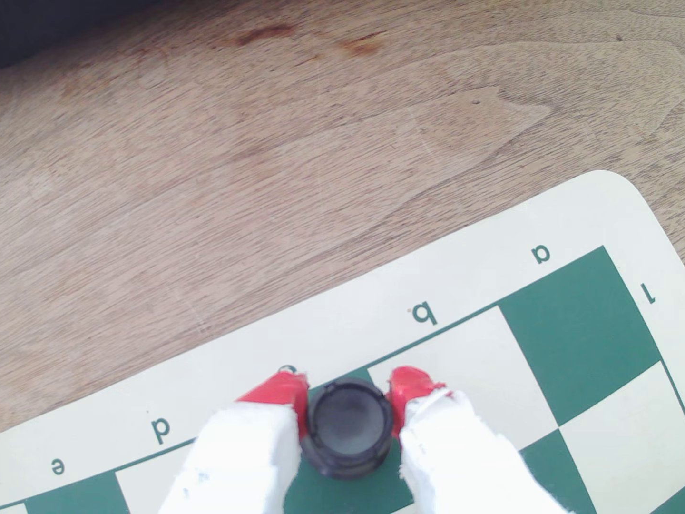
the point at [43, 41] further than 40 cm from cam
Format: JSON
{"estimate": false}
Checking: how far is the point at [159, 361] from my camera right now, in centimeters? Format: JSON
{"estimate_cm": 15.2}
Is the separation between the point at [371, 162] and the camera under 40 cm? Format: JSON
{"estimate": true}
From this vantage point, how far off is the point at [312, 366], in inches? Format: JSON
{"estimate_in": 5.8}
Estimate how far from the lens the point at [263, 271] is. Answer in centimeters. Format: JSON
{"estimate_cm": 15.9}
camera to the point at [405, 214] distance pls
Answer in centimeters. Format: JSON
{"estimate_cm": 16.2}
